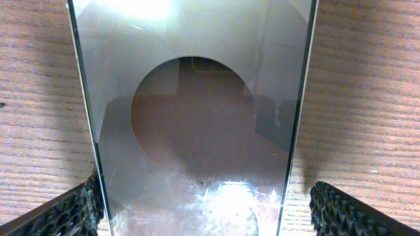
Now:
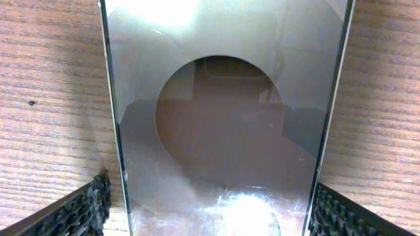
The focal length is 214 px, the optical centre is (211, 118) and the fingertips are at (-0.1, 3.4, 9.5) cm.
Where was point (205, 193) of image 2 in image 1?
[183, 190]
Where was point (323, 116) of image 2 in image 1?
[294, 112]
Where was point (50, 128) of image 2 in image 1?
[22, 130]
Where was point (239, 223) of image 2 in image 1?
[219, 217]
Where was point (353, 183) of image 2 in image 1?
[325, 175]
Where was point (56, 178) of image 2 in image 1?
[31, 181]
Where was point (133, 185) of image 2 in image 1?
[112, 185]
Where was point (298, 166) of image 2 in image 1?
[272, 161]
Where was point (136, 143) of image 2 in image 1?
[113, 143]
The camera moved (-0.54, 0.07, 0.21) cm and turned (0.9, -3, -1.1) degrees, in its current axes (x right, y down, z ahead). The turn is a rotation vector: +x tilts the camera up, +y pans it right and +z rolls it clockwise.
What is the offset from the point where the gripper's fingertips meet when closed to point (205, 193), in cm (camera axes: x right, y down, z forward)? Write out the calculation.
In image 1: (183, 190)
Lens distortion: small
With the camera's turn undone = (183, 190) rotated by (-0.9, 3, 1.1) degrees = (193, 193)
Shift in x = 193 − 205 = -12 px
Pixels from centre = 193 − 211 = -18 px
Depth = (focal length × move right − pixels from centre × move ahead) / shift = (214 × (-0.54) − (-18) × 0.21) / (-12) = (-115.56 − (-3.78)) / (-12) = -111.78 / (-12) = 9.3 cm
Right of the camera = (x − centre x) × depth / focal length = (205 − 211) × 9.3 / 214 = -0.3 cm
Down from the camera = (y − centre y) × depth / focal length = (193 − 118) × 9.3 / 214 = 3.3 cm
From the fingertips = (right, down, depth) − fingertips = (-0.3, 3.3, 9.3) − (-0.1, 3.4, 9.5) = (-0.2, -0.1, -0.2) cm
If I closed now, would that point be between the fingertips? yes
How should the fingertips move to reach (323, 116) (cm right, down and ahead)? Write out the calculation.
In image 1: (294, 112)
Lens distortion: small
With the camera's turn undone = (294, 112) rotated by (-0.9, 3, 1.1) degrees = (307, 117)
Shift in x = 307 − 323 = -16 px
Pixels from centre = 307 − 211 = 96 px
Depth = (focal length × move right − pixels from centre × move ahead) / shift = (214 × (-0.54) − 96 × 0.21) / (-16) = (-115.56 − 20.16) / (-16) = -135.72 / (-16) = 8.5 cm
Right of the camera = (x − centre x) × depth / focal length = (323 − 211) × 8.5 / 214 = 4.4 cm
Down from the camera = (y − centre y) × depth / focal length = (116 − 118) × 8.5 / 214 = -0.1 cm
From the fingertips = (right, down, depth) − fingertips = (4.4, -0.1, 8.5) − (-0.1, 3.4, 9.5) = (4.5, -3.5, -1.0) cm
If I closed now, would that point be between the fingertips? no
